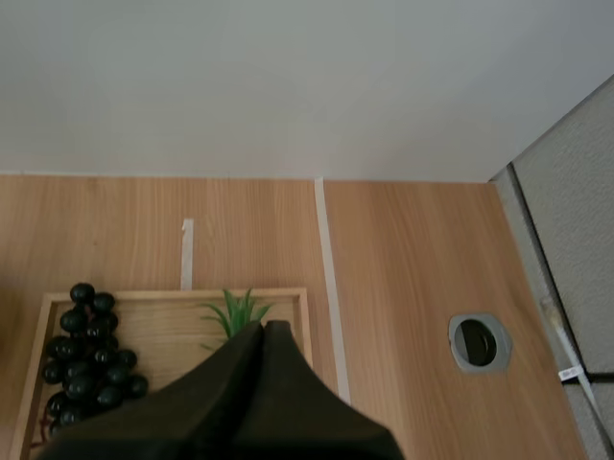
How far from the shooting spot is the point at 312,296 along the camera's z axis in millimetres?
434

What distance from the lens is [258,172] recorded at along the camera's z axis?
1.559 feet

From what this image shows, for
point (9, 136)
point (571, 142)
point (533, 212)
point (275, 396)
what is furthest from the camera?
point (533, 212)

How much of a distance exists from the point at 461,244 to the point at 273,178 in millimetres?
267

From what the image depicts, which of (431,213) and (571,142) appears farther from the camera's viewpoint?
(431,213)

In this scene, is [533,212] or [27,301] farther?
[533,212]

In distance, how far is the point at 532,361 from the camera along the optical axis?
449mm

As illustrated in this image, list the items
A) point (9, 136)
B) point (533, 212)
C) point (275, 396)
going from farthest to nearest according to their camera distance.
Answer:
point (533, 212)
point (9, 136)
point (275, 396)

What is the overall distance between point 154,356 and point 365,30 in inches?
14.06

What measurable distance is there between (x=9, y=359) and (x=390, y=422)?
0.387 m

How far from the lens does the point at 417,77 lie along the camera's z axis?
348mm

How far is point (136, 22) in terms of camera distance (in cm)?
27.1

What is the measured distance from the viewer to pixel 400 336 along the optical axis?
43.4 centimetres

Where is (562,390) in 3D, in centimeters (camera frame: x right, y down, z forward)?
(30.4, 18.8, 44.1)

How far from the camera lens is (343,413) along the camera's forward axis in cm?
5.9

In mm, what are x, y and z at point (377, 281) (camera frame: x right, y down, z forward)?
(83, 58, 456)

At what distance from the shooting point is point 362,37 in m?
0.302

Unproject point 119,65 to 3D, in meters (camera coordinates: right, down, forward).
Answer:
(-0.158, -0.140, 0.305)

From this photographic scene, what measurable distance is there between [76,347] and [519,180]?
1.821 ft

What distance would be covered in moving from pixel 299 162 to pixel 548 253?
33.4 centimetres

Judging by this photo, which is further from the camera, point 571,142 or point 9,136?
point 571,142

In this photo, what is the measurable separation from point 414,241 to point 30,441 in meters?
0.451

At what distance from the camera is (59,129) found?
37.0 centimetres
